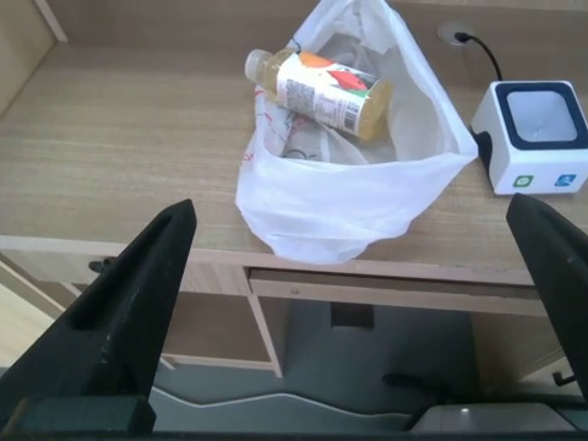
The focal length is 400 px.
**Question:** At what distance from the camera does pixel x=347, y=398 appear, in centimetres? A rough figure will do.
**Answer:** Roughly 93cm.

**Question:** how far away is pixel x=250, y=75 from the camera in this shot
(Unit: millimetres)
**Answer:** It's about 476mm away.

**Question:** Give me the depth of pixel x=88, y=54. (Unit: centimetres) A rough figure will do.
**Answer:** Close to 55cm.

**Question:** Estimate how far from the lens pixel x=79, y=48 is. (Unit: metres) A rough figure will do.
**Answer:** Roughly 0.56m from the viewpoint.

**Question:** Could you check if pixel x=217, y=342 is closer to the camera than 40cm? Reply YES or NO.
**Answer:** NO

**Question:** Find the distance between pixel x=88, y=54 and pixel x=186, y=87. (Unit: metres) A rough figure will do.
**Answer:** About 0.16m.

